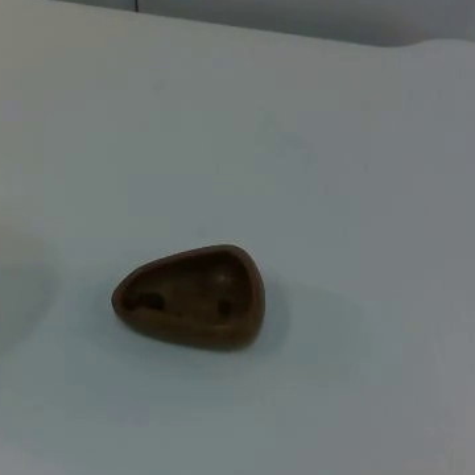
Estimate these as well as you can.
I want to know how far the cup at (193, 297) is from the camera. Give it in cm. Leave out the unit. 51.6
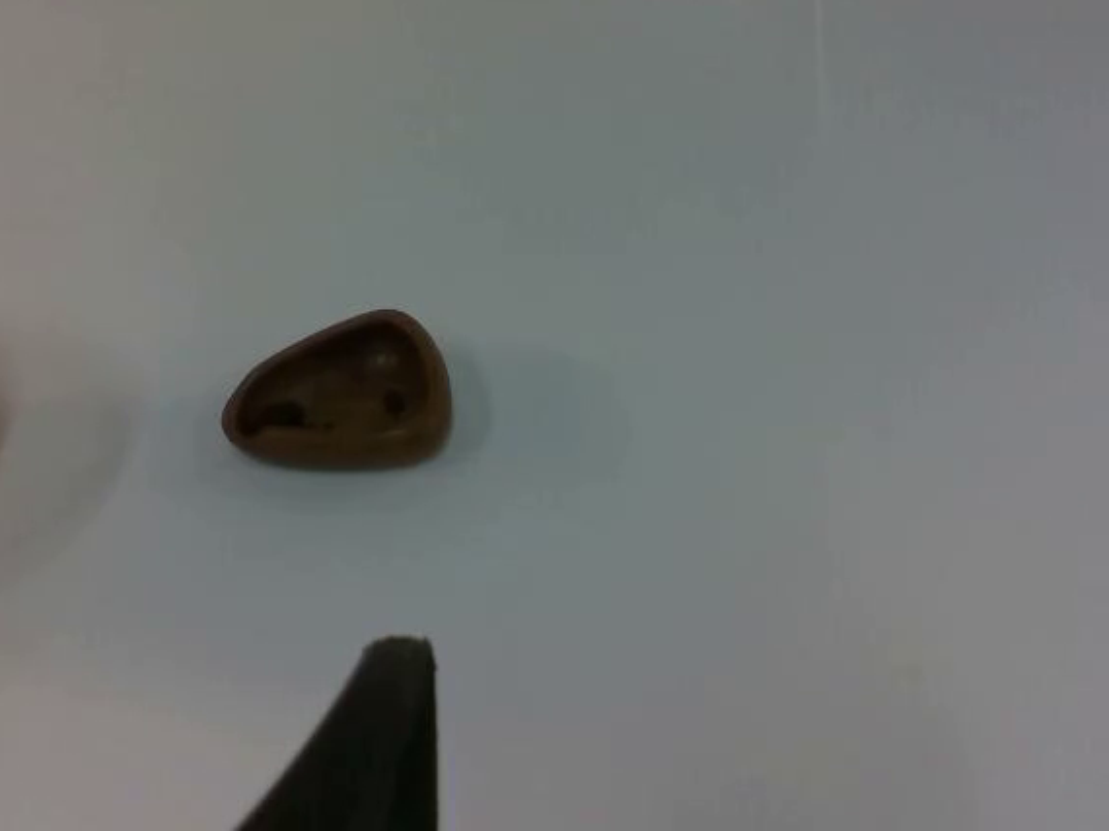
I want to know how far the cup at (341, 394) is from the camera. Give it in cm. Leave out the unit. 50.8
